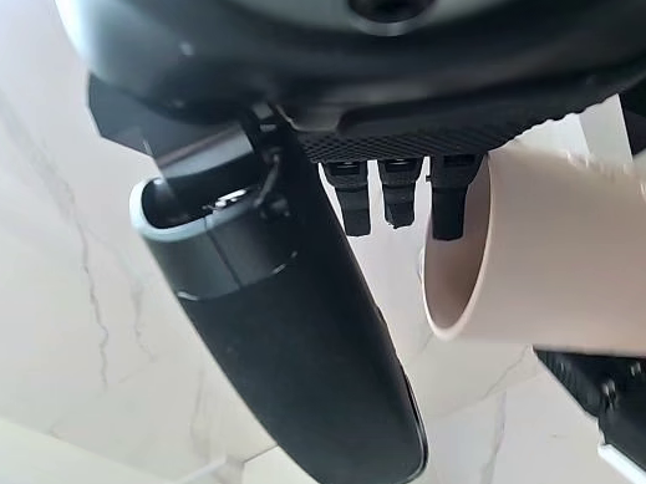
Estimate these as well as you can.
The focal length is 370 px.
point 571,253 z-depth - 133 millimetres
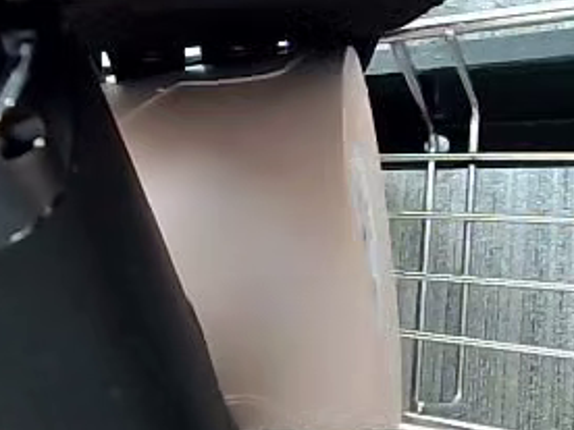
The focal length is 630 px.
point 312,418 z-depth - 95 millimetres
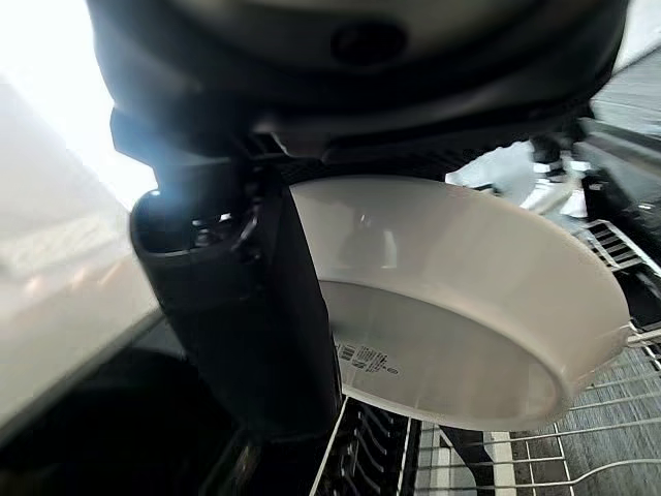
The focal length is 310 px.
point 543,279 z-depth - 78 millimetres
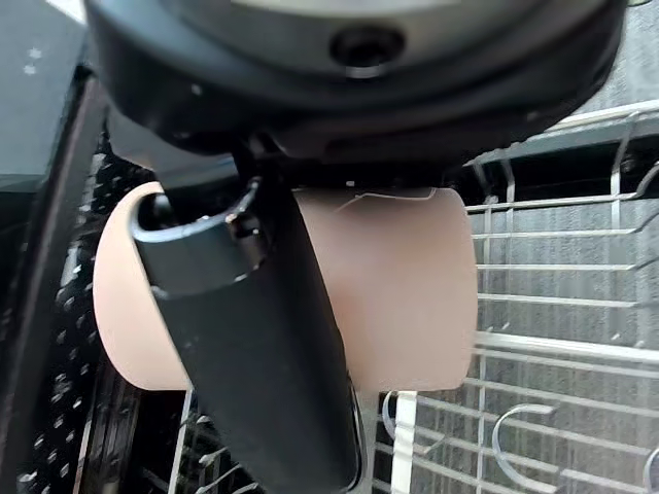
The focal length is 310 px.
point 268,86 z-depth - 43 millimetres
